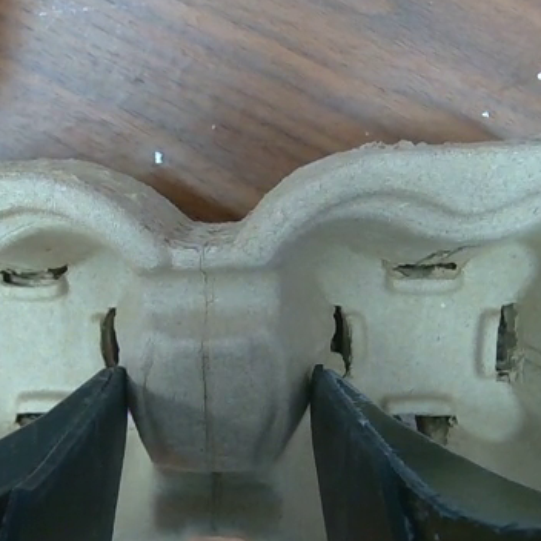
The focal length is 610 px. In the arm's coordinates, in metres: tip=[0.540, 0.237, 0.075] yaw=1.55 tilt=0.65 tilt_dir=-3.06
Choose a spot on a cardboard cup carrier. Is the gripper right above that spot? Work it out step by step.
Cardboard cup carrier: pixel (212, 311)
Spot straight below the gripper: (218, 377)
Error right in the picture ~ 0.001 m
Error up in the picture ~ 0.021 m
Picture right, in the arm's axes = (cos(yaw), sin(yaw)) = (cos(1.55), sin(1.55)) = (0.021, 1.000)
Picture up, in the arm's axes = (-sin(yaw), cos(yaw)) = (-1.000, 0.021)
Move = error right * picture right + error up * picture up = 0.001 * (0.021, 1.000) + 0.021 * (-1.000, 0.021) = (-0.021, 0.001) m
Target = tip + move = (0.540, 0.237) + (-0.021, 0.001) = (0.519, 0.238) m
Length of the move = sqrt((-0.021)**2 + 0.001**2) = 0.021 m
Lined up (within 0.02 m)? 0.021 >= 0.02, so no
